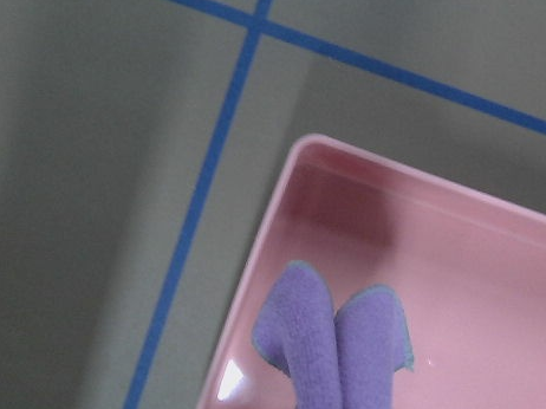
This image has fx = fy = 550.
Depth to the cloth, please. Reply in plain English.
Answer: The distance from the camera to the cloth comes out to 203 millimeters.
